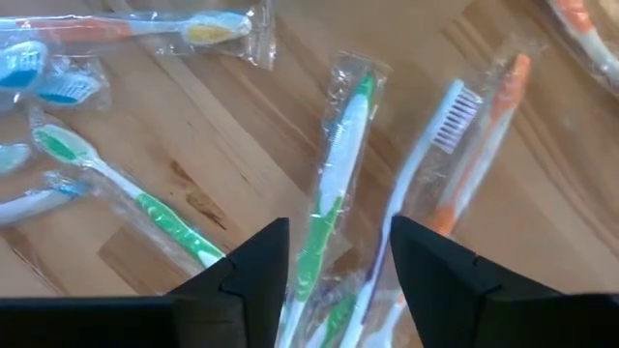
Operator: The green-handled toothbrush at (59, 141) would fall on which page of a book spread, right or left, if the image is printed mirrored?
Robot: right
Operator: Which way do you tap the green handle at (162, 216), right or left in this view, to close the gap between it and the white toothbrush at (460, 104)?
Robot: right
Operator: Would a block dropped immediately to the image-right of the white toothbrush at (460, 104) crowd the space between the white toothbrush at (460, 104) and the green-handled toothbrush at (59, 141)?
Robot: no
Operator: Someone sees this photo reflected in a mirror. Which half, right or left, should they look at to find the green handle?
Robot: right
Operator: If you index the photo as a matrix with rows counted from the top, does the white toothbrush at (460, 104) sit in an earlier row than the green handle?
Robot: yes
